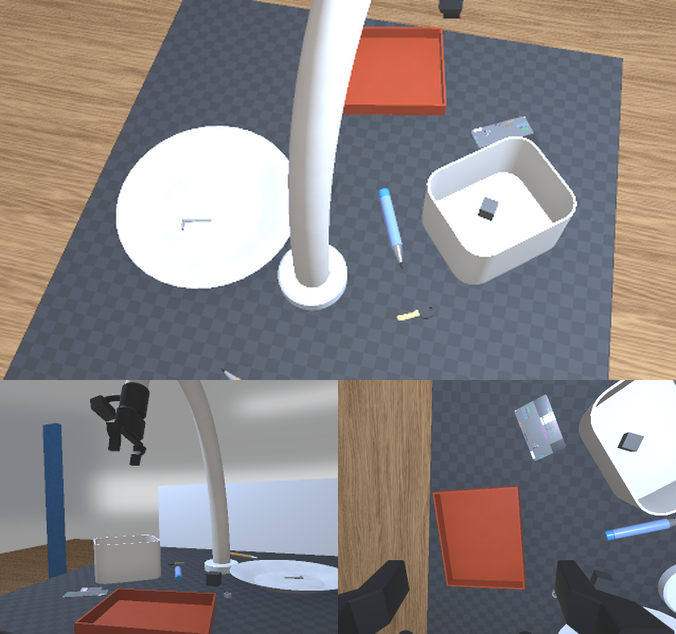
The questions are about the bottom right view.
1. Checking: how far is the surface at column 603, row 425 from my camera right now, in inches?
~12.9 in.
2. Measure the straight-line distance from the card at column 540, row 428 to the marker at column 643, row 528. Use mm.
~221 mm.
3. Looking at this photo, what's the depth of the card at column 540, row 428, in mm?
~344 mm.
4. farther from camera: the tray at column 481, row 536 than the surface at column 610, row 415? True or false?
True.
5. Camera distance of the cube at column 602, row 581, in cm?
~35.3 cm.
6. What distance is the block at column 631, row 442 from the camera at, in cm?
~30.7 cm.
